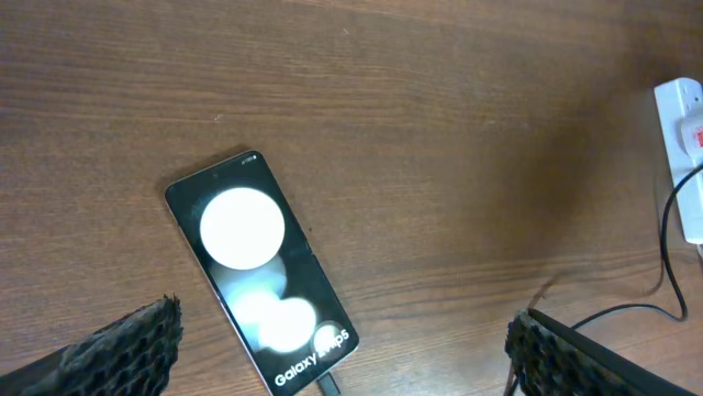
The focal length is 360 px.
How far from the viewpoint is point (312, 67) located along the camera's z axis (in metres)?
0.29

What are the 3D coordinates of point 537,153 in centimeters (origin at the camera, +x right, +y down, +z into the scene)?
(19.4, -4.7, 37.1)

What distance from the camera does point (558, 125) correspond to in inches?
15.32

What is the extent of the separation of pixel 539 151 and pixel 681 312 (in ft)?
0.88

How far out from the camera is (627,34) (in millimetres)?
465

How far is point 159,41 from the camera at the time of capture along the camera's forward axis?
25.4cm

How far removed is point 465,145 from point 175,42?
25.7 centimetres

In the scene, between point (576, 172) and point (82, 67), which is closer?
point (82, 67)

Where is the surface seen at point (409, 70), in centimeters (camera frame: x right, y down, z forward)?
(5.3, -11.8, 32.8)

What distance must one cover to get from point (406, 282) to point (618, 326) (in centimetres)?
26.1

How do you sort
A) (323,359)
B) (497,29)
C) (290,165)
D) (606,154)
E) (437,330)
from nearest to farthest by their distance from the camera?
(323,359)
(290,165)
(437,330)
(497,29)
(606,154)

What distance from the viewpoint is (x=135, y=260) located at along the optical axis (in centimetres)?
22.8

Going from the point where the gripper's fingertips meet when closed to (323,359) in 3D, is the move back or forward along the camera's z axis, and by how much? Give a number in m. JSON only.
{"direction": "forward", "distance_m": 0.158}

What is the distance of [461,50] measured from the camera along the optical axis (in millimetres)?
356

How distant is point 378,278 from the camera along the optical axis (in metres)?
0.28

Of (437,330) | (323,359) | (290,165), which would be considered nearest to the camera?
(323,359)

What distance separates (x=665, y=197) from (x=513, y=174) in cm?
24.4

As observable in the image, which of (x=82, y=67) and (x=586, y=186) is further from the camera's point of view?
(x=586, y=186)

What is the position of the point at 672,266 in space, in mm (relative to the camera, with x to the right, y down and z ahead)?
(384, 81, 422)

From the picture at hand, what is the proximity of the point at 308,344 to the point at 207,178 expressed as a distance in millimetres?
135

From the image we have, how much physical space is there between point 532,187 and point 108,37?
0.38 meters

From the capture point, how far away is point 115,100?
23.8 cm

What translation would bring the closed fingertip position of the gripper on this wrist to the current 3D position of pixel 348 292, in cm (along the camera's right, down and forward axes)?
(-0.2, 3.8, 18.0)

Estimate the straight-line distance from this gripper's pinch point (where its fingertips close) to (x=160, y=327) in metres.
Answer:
0.05

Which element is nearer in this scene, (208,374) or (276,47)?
(208,374)

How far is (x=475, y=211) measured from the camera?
32.9cm

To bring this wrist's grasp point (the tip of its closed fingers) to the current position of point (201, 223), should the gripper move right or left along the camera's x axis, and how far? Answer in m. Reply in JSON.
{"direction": "left", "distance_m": 0.100}
